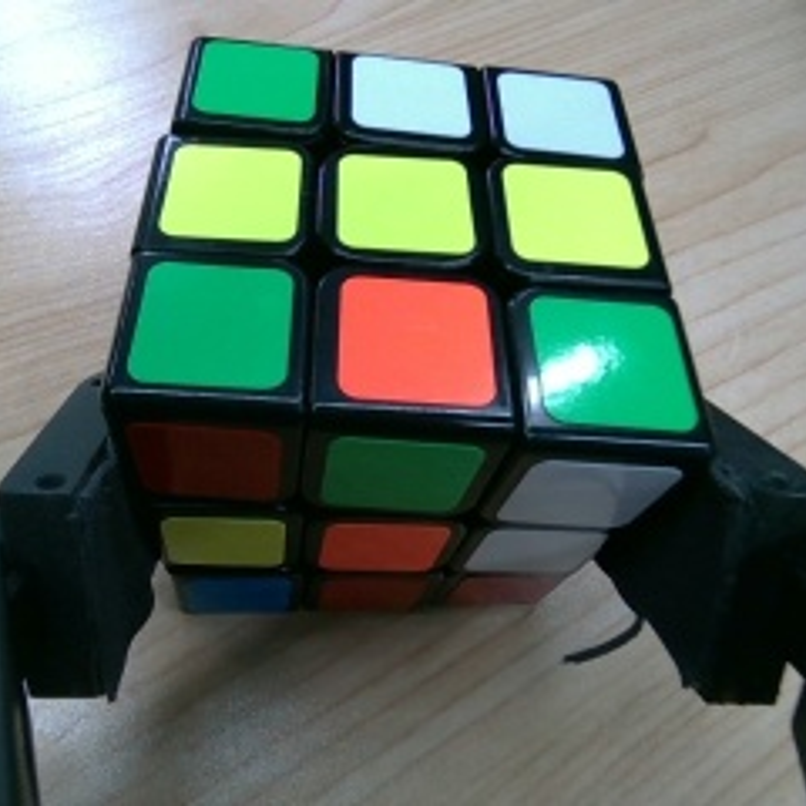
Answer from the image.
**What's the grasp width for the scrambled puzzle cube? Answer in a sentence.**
From the image, the width of the scrambled puzzle cube is estimated at 2.1 inches.

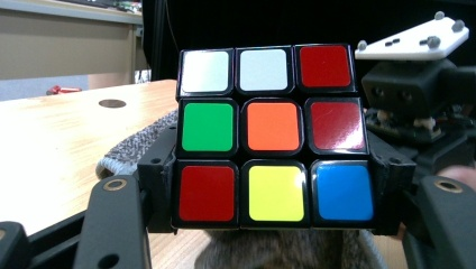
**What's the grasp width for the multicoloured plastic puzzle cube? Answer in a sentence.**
From the image, the width of the multicoloured plastic puzzle cube is estimated at 2.5 inches.

